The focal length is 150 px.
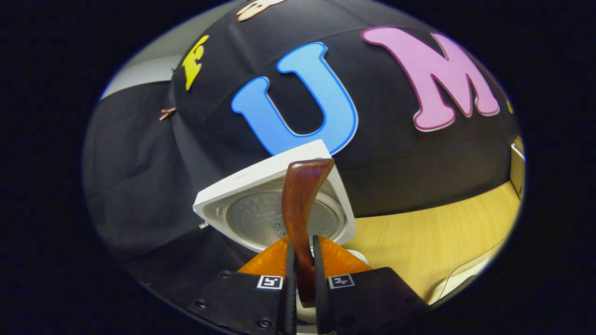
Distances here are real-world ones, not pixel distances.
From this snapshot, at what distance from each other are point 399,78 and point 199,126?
66.9 centimetres

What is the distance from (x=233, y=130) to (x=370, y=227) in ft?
1.962

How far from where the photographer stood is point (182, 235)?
416 mm

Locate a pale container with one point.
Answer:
(466, 277)

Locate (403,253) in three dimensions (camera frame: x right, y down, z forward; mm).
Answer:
(293, 261, 275)

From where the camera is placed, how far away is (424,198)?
331mm

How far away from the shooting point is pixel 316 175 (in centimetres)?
8.5

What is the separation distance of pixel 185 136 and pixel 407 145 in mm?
827

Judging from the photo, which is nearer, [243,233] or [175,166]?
[243,233]

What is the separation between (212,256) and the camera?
0.470m

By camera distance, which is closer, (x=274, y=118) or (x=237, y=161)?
(x=274, y=118)

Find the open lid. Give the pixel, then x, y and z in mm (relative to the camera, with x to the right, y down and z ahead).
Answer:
(261, 204), at (-51, 51, 193)

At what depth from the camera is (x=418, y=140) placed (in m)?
0.247

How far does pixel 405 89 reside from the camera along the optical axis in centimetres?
19.5

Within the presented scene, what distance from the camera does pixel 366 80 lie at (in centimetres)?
22.2

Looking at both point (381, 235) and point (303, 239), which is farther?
point (381, 235)

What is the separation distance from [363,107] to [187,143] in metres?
0.706

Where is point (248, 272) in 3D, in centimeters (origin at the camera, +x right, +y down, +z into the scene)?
(-3.2, 7.2, 6.8)

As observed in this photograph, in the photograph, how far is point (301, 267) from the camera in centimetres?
9.2
